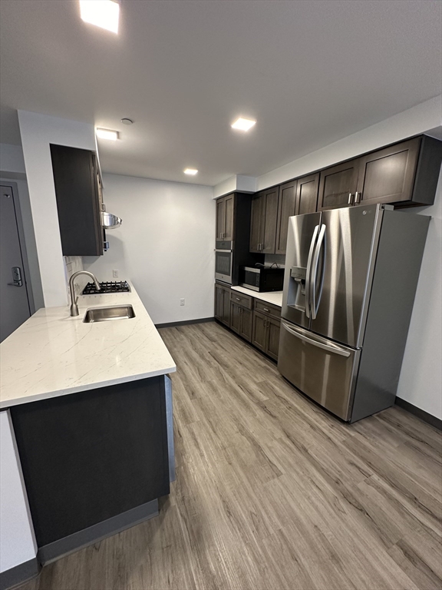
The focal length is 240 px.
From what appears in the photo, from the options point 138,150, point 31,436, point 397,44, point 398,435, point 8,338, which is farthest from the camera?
point 138,150

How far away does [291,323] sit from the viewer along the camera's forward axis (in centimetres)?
262

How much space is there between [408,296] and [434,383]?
2.67 ft

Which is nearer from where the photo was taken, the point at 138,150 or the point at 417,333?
the point at 417,333

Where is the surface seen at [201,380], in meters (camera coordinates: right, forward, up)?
(-0.22, 2.77, -0.98)

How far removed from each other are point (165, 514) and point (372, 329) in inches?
77.4

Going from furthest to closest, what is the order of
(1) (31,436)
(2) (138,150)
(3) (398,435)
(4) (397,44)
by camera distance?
(2) (138,150)
(3) (398,435)
(4) (397,44)
(1) (31,436)

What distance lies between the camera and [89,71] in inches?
59.5

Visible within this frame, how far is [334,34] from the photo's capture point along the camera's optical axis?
1.21 meters

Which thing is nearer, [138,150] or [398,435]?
[398,435]

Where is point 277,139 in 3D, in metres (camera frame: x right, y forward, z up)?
(0.56, 2.40, 1.55)

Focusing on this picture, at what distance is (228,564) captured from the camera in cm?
117

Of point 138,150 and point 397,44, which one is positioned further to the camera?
point 138,150

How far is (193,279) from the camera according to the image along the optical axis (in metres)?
4.59

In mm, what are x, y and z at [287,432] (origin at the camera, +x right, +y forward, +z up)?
(563, 2043, -1161)

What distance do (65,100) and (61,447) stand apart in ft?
7.64

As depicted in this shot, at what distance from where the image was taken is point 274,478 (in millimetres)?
1628

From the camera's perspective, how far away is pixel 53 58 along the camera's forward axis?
1410mm

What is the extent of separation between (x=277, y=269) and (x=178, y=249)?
1.84m

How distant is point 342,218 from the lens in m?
1.97

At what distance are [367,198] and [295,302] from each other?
1.16 m

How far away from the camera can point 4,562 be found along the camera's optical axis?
1028mm

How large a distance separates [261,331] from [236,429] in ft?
4.92
